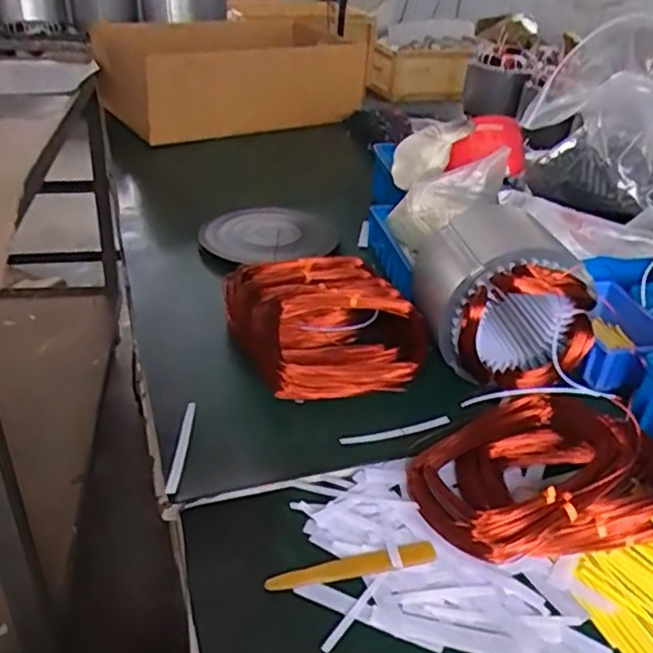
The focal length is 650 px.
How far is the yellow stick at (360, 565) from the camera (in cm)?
48.4
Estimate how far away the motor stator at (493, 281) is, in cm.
66.4
